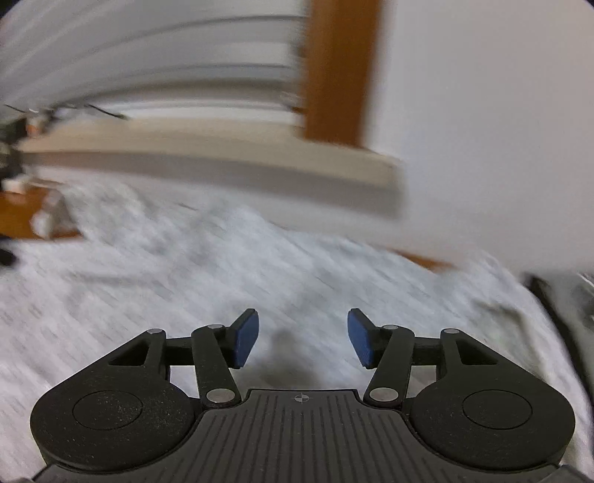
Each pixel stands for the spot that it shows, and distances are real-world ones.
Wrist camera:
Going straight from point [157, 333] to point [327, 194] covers 26.2cm.
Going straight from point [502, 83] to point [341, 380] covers 31.8cm.
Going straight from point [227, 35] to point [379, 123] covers 26.8cm.
